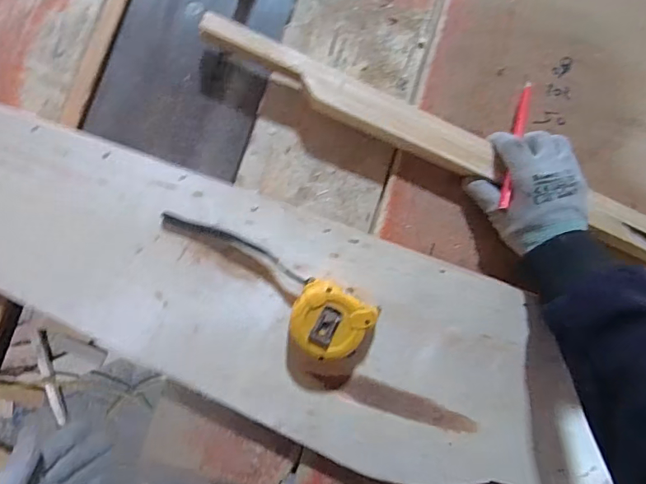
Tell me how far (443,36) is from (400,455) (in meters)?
0.437

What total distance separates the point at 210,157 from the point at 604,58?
44.9 centimetres

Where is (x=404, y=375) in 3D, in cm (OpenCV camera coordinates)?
(7.7, 12.7, 44.3)

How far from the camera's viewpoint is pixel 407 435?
458mm

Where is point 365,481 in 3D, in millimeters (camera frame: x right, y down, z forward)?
(43, 238, 471)

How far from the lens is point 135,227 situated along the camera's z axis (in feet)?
1.368

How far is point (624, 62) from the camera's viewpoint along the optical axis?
19.84 inches

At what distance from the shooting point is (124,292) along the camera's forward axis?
1.393ft

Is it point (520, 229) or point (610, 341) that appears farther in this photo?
point (520, 229)

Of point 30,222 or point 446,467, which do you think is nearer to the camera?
point 30,222

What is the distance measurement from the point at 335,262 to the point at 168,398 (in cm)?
21.0

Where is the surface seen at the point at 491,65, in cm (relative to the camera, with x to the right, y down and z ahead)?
(18.4, -19.3, 49.1)

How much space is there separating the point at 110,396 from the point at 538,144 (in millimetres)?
1227

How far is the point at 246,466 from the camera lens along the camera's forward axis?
1.535 ft

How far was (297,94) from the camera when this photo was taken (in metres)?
0.480

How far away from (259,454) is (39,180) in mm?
328

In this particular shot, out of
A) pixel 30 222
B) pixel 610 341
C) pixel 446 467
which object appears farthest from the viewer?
pixel 446 467

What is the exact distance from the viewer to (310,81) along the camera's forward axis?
1.425 ft

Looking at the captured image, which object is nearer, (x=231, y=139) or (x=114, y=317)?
(x=114, y=317)

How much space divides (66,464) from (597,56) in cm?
71.4

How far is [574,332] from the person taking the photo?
1.290 feet

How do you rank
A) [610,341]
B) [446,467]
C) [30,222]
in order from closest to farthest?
1. [610,341]
2. [30,222]
3. [446,467]

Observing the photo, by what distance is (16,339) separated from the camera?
117.9 cm
